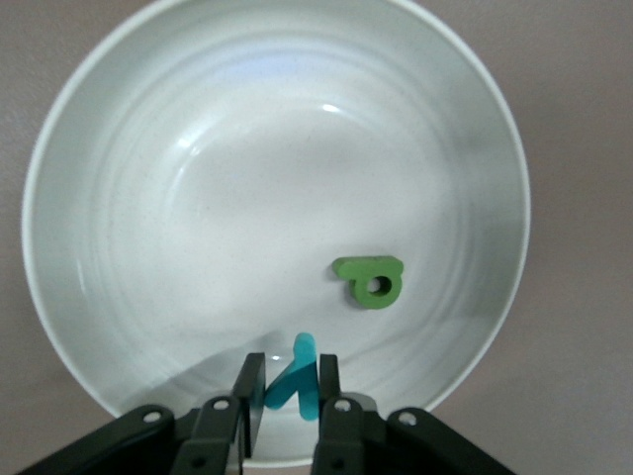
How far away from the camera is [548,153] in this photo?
0.618 feet

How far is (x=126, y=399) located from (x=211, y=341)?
0.129 feet

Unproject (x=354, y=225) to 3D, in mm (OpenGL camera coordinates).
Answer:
(16, 6, -174)

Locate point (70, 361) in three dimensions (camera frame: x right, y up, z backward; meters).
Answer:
(-0.091, -0.045, -0.139)

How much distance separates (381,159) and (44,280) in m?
0.14

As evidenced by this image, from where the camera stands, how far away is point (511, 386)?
21.9cm

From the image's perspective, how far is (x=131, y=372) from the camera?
157 mm

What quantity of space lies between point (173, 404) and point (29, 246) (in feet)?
0.28

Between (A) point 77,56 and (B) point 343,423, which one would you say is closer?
(B) point 343,423

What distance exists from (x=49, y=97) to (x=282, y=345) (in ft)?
0.46

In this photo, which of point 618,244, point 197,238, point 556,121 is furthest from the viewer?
point 618,244

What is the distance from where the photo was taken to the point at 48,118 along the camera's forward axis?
11.9cm

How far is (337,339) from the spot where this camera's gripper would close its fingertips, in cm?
3.2

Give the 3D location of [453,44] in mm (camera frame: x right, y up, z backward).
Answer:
(50, 73, -141)

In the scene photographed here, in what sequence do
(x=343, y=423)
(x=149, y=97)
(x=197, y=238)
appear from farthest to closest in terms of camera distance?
(x=197, y=238)
(x=149, y=97)
(x=343, y=423)

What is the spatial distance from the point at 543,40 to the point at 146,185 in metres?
0.19

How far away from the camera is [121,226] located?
0.15 metres

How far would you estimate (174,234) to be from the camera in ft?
0.52

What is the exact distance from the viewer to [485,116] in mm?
156

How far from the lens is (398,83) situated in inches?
6.15

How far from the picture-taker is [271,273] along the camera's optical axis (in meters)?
0.17

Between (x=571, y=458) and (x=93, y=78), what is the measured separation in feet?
1.06

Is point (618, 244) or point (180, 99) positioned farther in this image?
point (618, 244)

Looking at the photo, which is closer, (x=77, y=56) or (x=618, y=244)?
(x=77, y=56)

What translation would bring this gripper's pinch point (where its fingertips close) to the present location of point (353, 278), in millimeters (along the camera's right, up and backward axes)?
(26, 42, -10)

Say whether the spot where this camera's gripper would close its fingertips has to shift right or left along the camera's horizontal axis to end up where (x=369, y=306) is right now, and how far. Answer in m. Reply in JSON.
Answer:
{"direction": "right", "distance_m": 0.034}

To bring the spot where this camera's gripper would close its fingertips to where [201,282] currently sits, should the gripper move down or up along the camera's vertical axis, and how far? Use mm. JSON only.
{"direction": "up", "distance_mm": 41}
